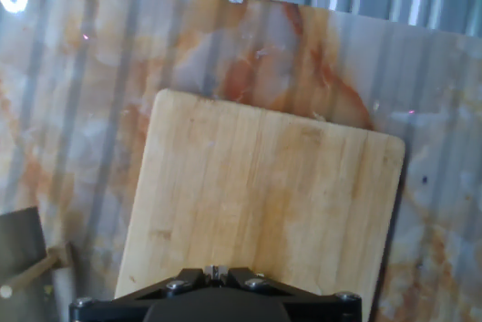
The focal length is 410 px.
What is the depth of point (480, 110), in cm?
40.5
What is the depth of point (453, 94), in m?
0.403
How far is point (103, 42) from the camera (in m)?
0.384
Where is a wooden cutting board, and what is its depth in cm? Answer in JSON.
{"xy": [267, 188], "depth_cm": 37.9}
